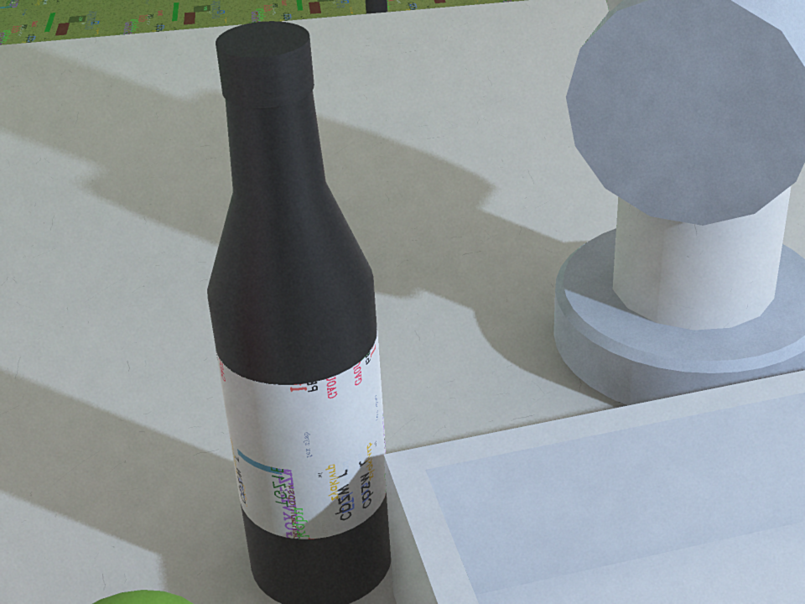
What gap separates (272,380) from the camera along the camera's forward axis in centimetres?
43.1

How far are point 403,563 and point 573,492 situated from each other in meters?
0.073

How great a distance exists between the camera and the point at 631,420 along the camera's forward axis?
1.538ft

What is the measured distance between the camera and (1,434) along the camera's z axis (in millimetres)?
597

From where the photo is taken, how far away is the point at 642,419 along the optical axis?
469 millimetres

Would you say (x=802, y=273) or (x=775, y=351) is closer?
(x=775, y=351)

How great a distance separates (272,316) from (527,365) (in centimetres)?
23.4

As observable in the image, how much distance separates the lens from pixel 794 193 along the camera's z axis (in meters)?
0.755

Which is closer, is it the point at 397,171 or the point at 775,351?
the point at 775,351

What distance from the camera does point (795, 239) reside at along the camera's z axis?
2.333ft

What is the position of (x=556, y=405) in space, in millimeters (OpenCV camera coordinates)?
(75, 50, 596)

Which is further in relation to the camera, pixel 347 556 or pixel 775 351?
pixel 775 351

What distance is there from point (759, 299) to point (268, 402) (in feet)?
0.867

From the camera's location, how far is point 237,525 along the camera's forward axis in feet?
1.764

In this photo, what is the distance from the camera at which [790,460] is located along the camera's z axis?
49.7 cm

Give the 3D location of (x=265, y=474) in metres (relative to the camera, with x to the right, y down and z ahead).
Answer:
(-0.051, 0.064, 0.459)

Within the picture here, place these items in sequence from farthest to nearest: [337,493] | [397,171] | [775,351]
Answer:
[397,171] > [775,351] > [337,493]

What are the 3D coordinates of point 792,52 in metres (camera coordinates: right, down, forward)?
(0.151, -0.097, 0.476)

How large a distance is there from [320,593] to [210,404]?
0.149 m

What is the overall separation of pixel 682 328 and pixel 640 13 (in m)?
0.162

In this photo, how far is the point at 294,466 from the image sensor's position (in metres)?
0.452

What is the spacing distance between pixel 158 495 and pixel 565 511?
0.621ft

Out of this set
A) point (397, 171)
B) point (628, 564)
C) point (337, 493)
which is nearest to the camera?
point (337, 493)
